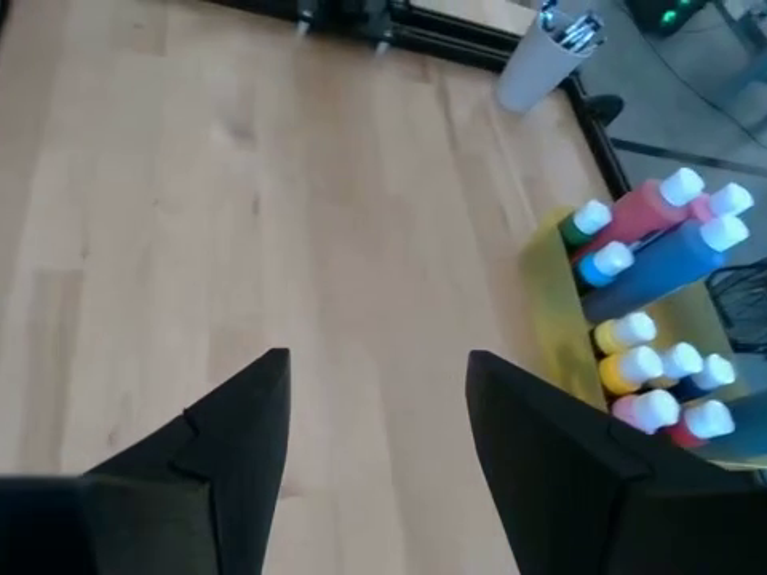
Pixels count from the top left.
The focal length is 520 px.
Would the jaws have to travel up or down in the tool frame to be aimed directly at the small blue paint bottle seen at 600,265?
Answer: In the gripper frame, the vertical direction toward the small blue paint bottle seen at 600,265 is down.
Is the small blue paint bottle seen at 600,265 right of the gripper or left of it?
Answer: The small blue paint bottle seen at 600,265 lies to the gripper's right.
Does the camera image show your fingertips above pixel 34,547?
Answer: Yes.
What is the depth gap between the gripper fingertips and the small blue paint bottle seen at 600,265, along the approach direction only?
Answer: The gripper's remaining advance to be level with the small blue paint bottle seen at 600,265 is 14.1in.
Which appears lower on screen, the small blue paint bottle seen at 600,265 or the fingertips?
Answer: In the image, the fingertips appear lower than the small blue paint bottle seen at 600,265.
